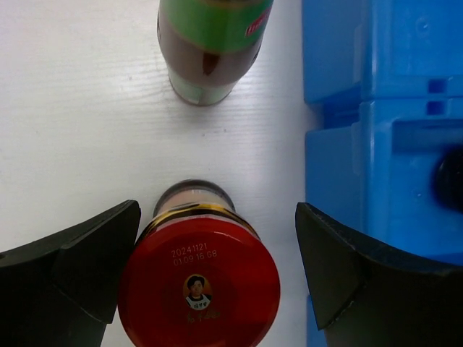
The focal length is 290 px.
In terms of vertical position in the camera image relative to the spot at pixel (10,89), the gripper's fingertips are further down.
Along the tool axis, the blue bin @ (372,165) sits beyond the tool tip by 14 millimetres.
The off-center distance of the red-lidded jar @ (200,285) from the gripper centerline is 5 millimetres to the left.
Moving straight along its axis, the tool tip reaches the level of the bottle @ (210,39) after 25 millimetres.
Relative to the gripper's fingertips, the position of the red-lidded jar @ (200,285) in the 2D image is lower.
